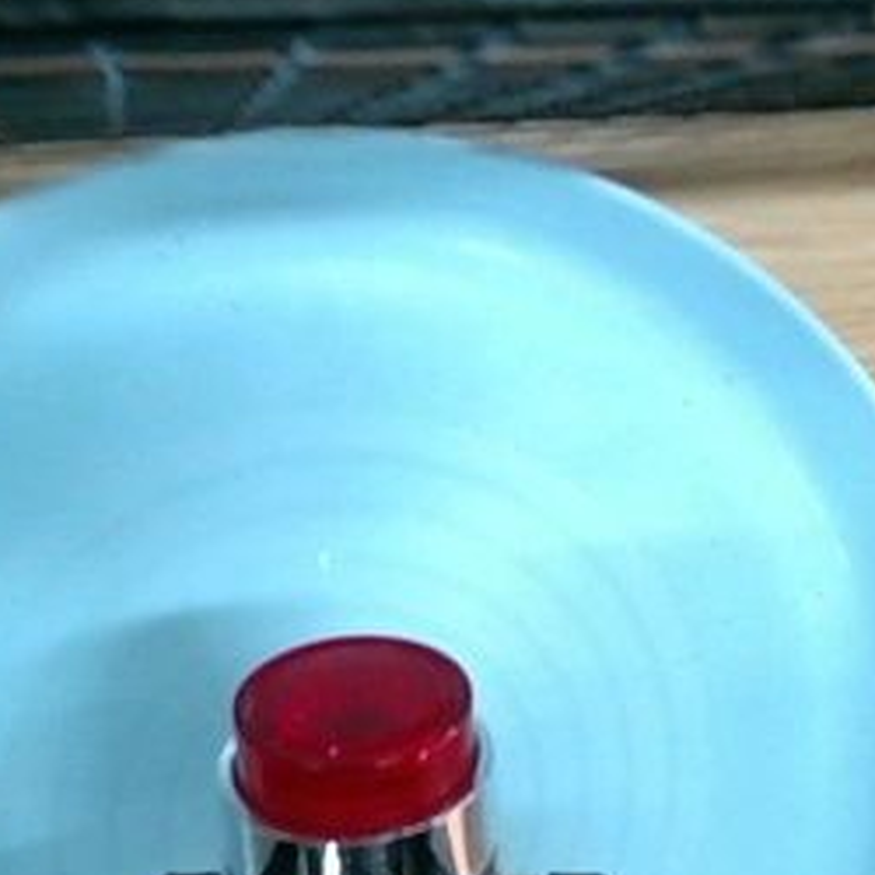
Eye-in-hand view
A straight line from the red button located at (355, 729) to the light blue plate located at (204, 407) would be 6 cm long.
Looking at the red button and the light blue plate, what sits nearer the lens is the red button.
